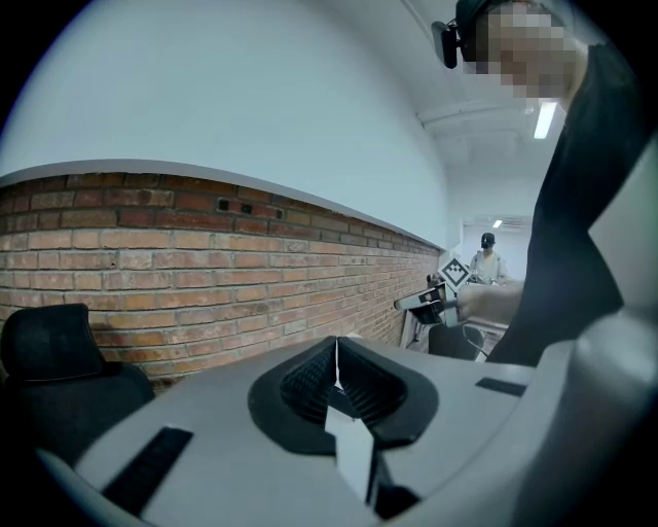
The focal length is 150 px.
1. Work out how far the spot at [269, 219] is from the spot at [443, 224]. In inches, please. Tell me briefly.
About 102 inches, straight-line.
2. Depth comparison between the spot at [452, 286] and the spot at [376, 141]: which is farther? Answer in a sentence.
My answer is the spot at [376, 141].
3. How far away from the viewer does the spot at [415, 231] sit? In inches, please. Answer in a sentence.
The spot at [415, 231] sits about 46 inches away.
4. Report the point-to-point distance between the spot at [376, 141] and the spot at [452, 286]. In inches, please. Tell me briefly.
Approximately 32 inches.
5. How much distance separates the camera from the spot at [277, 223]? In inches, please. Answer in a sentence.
The spot at [277, 223] sits about 22 inches away.
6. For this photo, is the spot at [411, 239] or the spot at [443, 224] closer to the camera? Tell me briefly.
The spot at [411, 239], by the look of it.
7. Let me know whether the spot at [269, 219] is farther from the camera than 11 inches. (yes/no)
yes
